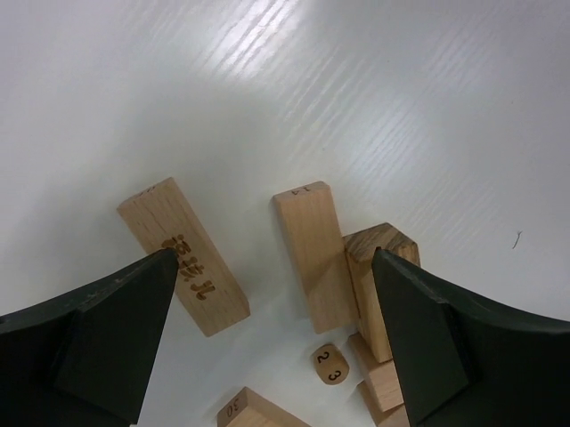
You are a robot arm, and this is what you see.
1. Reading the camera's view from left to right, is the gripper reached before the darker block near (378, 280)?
yes
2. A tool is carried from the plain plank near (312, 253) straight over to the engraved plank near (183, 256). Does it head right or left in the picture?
left
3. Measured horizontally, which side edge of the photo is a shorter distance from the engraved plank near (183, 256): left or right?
left
